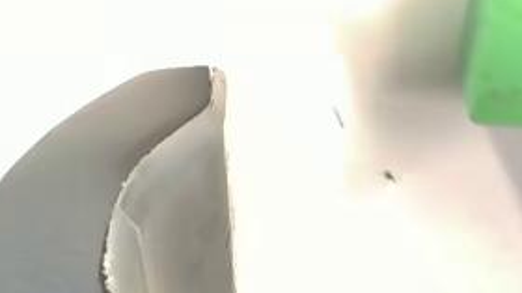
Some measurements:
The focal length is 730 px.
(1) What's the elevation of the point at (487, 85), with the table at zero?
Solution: 3.9cm.
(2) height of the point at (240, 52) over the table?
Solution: 0.0cm.
